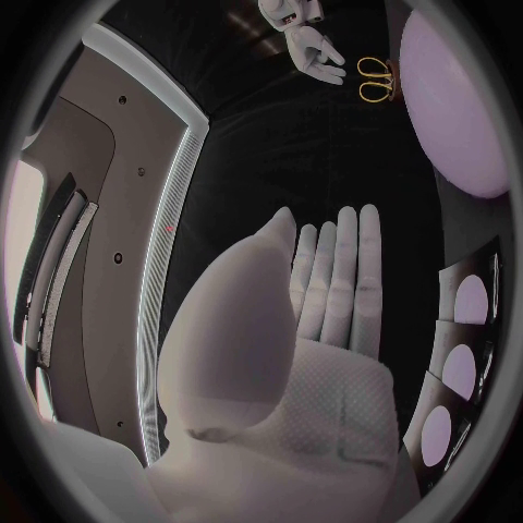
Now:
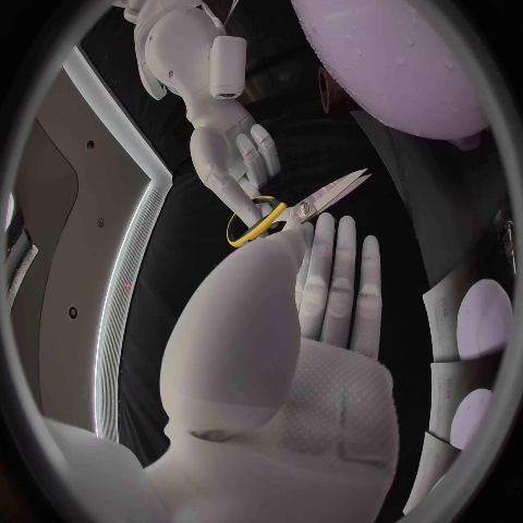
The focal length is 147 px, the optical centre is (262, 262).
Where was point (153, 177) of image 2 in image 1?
[189, 123]
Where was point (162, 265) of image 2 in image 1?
[205, 207]
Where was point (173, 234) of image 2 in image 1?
[215, 178]
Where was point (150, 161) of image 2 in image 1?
[186, 108]
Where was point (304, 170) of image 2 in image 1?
[351, 130]
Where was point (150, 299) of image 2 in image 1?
[194, 239]
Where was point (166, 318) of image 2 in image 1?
[211, 257]
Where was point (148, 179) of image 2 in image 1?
[185, 125]
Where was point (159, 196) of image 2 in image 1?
[196, 142]
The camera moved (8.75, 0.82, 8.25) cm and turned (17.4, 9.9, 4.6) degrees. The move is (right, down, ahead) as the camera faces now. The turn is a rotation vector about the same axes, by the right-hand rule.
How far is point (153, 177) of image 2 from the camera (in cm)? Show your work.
Match in image 1: (189, 123)
Lens distortion: too large to triangulate
Depth ≈ 105.8 cm
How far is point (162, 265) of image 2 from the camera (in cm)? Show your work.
Match in image 1: (205, 207)
Lens distortion: too large to triangulate
Depth ≈ 89.4 cm
